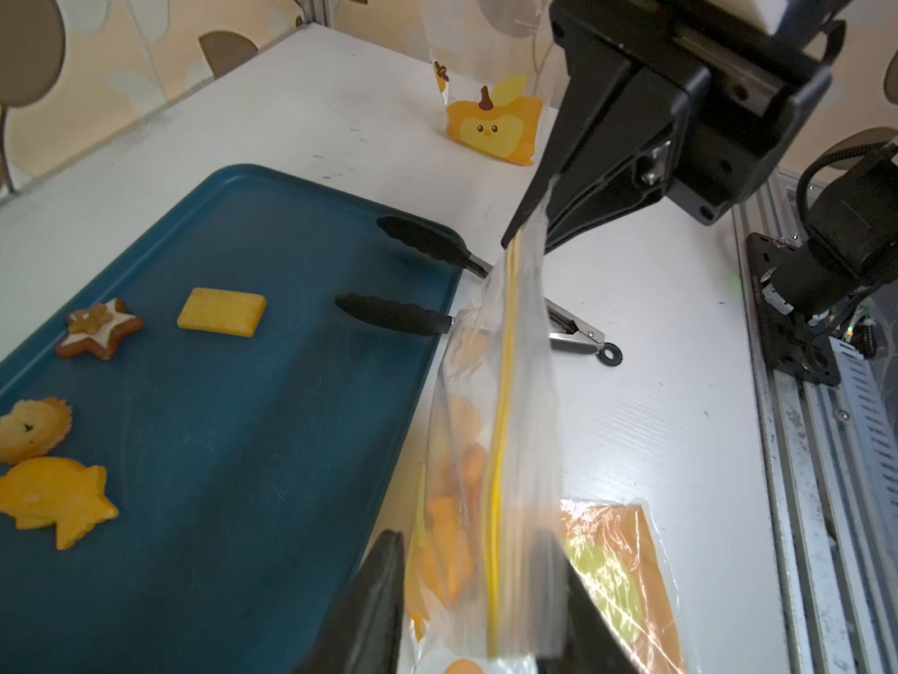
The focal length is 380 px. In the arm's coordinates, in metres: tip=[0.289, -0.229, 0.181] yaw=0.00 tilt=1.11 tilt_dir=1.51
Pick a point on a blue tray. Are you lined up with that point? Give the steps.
Blue tray: pixel (243, 438)
Spot straight below the gripper: (433, 596)
Gap right in the picture ≈ -0.134 m
Gap up in the picture ≈ 0.082 m
Picture right, in the arm's axes = (cos(yaw), sin(yaw)) = (cos(0.00), sin(0.00)) = (1.000, 0.000)
Picture up, in the arm's axes = (-sin(yaw), cos(yaw)) = (0.000, 1.000)
Move = gap right × picture right + gap up × picture up = -0.134 × (1.000, 0.000) + 0.082 × (0.000, 1.000) = (-0.134, 0.082) m
New position = tip + move = (0.289, -0.229) + (-0.134, 0.082) = (0.155, -0.147) m
Length of the move = √((-0.134)² + 0.082²) = 0.157 m
Lined up (within 0.02 m)? 0.157 ≥ 0.02, so no
